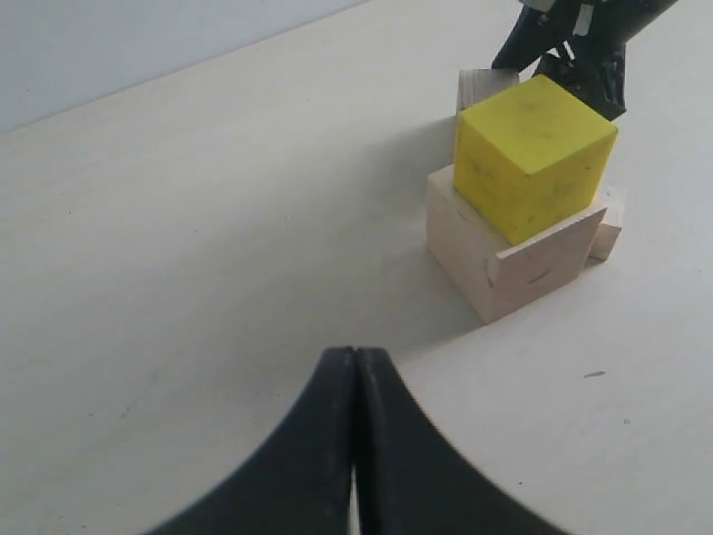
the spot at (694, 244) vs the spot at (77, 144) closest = the spot at (694, 244)
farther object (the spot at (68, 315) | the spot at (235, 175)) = the spot at (235, 175)
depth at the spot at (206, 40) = 591 mm
